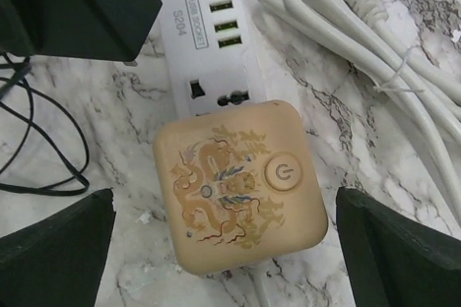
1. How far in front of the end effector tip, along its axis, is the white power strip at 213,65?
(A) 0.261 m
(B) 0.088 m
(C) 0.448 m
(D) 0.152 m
B
